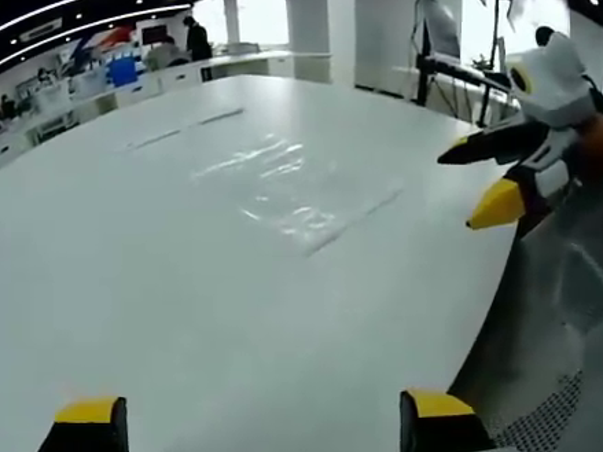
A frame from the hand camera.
Q: I'd like to know the distance between the resealable bag at (287, 195) and the spot at pixel (74, 313). Use meters. If something is missing from the image, reply 'NOT_FOUND'.
A: 0.243
Q: does the camera sit more than 0.4 m from the table at (87, 279)
Answer yes or no. If something is missing from the image, reply 'NOT_FOUND'.
A: No
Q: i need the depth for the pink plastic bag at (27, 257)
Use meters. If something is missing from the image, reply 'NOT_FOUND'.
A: NOT_FOUND
